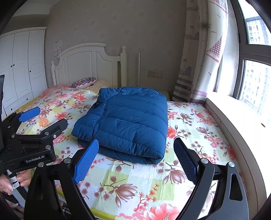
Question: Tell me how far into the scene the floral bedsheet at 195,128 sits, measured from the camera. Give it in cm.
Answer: approximately 38.0 centimetres

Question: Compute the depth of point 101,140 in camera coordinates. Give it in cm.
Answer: approximately 23.0 centimetres

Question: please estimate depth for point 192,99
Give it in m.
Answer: approximately 0.575 metres

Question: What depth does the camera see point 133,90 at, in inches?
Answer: approximately 16.4 inches

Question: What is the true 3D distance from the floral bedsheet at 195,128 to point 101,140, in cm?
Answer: approximately 35.5 centimetres

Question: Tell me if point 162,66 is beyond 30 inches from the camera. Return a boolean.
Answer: true

